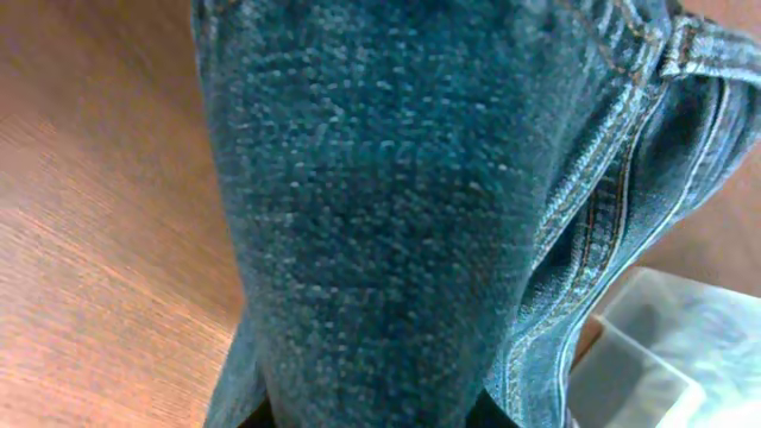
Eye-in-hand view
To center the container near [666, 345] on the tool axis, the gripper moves 24 cm to the right and 17 cm down.
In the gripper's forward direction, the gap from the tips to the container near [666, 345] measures 17 cm.
